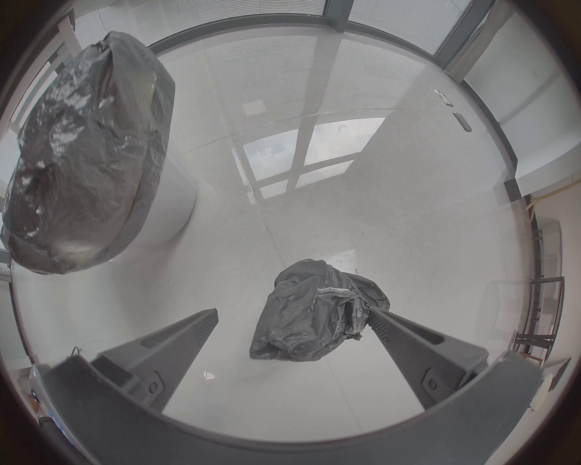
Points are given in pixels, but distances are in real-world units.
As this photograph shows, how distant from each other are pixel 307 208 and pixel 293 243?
0.210 feet

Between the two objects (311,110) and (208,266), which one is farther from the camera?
(311,110)

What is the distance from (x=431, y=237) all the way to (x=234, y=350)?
44.5 cm

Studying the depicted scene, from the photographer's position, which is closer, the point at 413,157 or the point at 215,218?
the point at 215,218

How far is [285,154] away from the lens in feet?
0.900

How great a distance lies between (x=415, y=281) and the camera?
25.3cm

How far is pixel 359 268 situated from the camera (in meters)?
0.249

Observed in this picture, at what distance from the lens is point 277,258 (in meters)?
0.242

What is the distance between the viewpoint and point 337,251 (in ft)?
0.825

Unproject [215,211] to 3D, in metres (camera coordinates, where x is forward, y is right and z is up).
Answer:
(0.247, -0.126, 0.037)

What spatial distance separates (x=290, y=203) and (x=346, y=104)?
0.320 m

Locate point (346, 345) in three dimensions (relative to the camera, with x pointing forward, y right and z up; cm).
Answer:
(22.5, 9.6, -19.3)

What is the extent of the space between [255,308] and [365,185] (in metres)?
0.293

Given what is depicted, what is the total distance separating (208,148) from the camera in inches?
10.47

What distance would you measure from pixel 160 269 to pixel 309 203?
285mm

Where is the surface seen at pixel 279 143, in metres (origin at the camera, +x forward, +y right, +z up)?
(0.278, -0.022, 0.173)

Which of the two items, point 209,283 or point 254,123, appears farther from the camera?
point 254,123

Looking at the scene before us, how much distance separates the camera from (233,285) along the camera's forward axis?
9.00 inches

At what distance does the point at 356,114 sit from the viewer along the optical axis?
313 mm

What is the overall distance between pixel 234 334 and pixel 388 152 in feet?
1.563

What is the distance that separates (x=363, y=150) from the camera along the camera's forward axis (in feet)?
0.956
